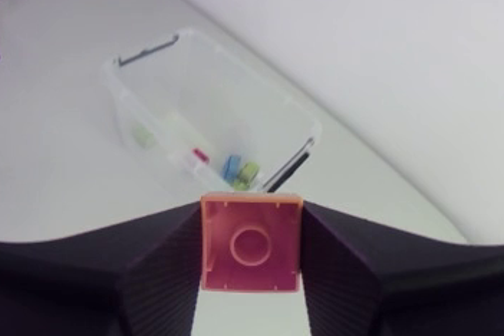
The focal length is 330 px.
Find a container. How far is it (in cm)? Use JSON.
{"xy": [218, 132], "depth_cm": 58.6}
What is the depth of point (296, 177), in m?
0.61
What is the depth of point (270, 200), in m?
0.09
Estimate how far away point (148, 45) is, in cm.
48.2
